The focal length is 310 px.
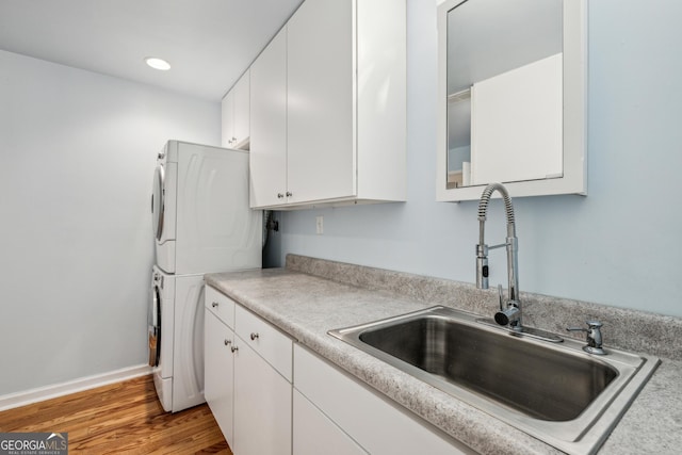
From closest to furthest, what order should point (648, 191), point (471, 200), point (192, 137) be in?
point (648, 191) < point (471, 200) < point (192, 137)

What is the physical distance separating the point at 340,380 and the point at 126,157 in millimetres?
2634

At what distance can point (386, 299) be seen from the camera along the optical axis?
1.33 meters

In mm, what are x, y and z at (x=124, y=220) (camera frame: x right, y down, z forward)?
(-1766, -61, 2520)

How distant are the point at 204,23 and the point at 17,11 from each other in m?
1.00

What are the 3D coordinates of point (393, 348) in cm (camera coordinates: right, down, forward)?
(17, 40, 102)

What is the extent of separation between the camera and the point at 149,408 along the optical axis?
6.79 feet

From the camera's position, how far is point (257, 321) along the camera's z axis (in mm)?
1258

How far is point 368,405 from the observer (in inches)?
27.7

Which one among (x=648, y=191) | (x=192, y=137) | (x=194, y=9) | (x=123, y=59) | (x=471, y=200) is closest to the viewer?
(x=648, y=191)

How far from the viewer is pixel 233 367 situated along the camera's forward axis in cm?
148

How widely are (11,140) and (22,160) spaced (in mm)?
144

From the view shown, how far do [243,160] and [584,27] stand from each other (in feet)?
6.42

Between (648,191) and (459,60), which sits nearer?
(648,191)

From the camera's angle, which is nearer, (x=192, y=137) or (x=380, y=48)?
(x=380, y=48)

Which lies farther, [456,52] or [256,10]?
[256,10]

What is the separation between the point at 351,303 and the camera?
4.17 ft

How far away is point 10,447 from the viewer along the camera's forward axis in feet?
5.61

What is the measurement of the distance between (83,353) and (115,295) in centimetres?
45

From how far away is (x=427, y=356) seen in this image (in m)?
1.10

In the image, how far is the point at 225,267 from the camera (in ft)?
7.11

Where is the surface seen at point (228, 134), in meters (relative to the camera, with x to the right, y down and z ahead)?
(-0.96, -0.79, 2.64)

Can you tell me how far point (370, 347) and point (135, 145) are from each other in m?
2.68
